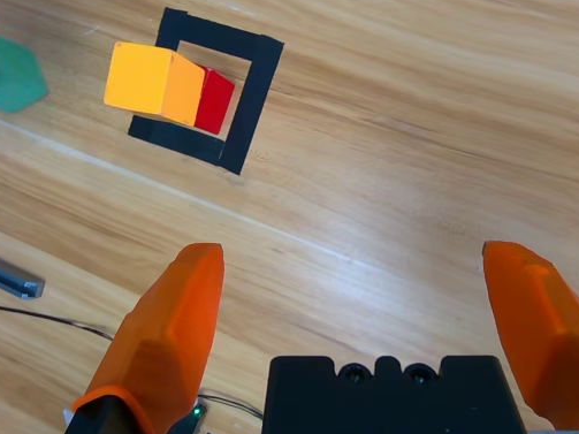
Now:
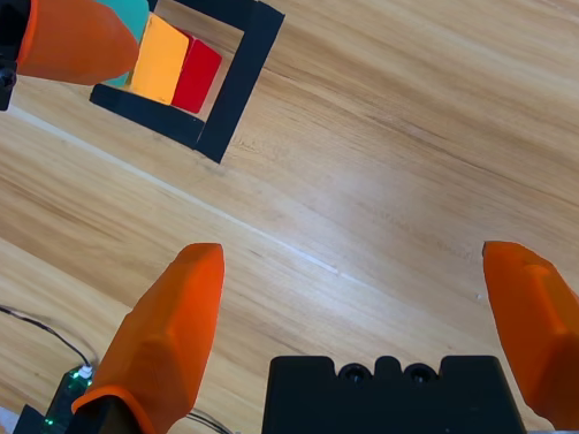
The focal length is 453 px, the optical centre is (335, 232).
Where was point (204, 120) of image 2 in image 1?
[223, 139]
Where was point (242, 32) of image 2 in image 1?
[249, 62]
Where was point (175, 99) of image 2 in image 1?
[197, 124]
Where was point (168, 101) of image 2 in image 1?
[192, 126]
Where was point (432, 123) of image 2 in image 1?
[419, 119]
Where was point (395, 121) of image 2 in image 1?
[387, 121]
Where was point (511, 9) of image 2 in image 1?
[477, 13]
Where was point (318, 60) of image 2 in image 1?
[315, 77]
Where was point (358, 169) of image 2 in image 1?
[359, 166]
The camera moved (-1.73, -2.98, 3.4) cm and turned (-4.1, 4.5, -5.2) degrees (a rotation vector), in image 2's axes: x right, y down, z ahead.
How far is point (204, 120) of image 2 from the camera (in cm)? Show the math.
Same point in image 1: (223, 139)
Lens distortion: small
Corrected for the turn = (223, 139) rotated by (4.1, -4.5, 5.2) degrees = (193, 90)
Disparity in y = 90 − 120 = -30 px
Pixels from centre = 90 − 232 = -142 px
Depth = (focal length × move down − pixels from centre × move ahead) / disparity = (453 × (-2.98) − (-142) × 3.4) / (-30) = (-1349.94 − (-482.8)) / (-30) = -867.14 / (-30) = 28.9 cm
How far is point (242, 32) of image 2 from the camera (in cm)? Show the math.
Same point in image 1: (249, 62)
Lens distortion: small
Corrected for the turn = (249, 62) rotated by (4.1, -4.5, 5.2) degrees = (226, 11)
Disparity in y = 11 − 32 = -21 px
Pixels from centre = 11 − 232 = -221 px
Depth = (focal length × move down − pixels from centre × move ahead) / disparity = (453 × (-2.98) − (-221) × 3.4) / (-21) = (-1349.94 − (-751.4)) / (-21) = -598.54 / (-21) = 28.5 cm
